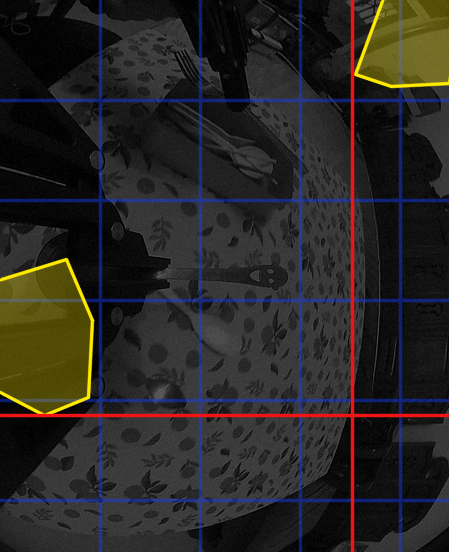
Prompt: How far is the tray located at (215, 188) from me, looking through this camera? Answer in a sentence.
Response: It's about 275 mm away.

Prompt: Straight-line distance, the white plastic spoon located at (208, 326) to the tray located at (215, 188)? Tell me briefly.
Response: Around 168 mm, point to point.

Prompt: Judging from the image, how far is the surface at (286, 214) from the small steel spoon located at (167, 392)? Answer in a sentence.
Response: I get 320 mm.

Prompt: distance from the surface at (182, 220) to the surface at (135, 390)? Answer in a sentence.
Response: I get 190 mm.

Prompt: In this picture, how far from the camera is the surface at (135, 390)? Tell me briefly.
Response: Looks like 194 mm.

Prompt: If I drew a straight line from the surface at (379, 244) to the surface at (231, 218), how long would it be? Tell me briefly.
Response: roughly 1244 mm

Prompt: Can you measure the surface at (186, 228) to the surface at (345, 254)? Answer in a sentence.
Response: I'd say 419 mm.

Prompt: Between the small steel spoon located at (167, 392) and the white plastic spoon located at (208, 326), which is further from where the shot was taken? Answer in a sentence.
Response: My answer is the white plastic spoon.

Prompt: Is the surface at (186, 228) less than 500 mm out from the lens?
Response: yes

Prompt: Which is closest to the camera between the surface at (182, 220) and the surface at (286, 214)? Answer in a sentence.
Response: The nearer one is the surface at (182, 220).

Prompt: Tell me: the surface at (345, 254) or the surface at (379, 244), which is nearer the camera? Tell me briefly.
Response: The surface at (345, 254), I think.

